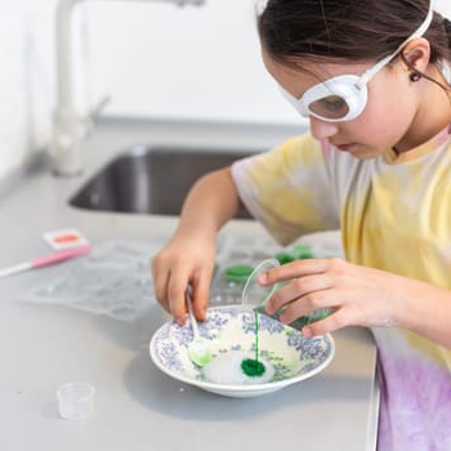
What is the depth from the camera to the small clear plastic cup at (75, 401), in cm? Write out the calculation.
Edge pixels: (57, 401), (94, 401)
Actual size across the view ≈ 4.1 cm
Size in pixels = 94 - 57 = 37 px
Focal length ≈ 880 px
Distance from the camera = focal length × actual size / size in pixels = 880 × 4.1 / 37 = 97.5 cm
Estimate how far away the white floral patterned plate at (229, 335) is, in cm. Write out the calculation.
Edge pixels: (161, 325), (317, 374)
Actual size across the view ≈ 20.2 cm
Size in pixels = √((317 - 161)² + (374 - 325)²) = 164 px
Distance from the camera = focal length × actual size / size in pixels = 880 × 20.2 / 164 = 108.4 cm
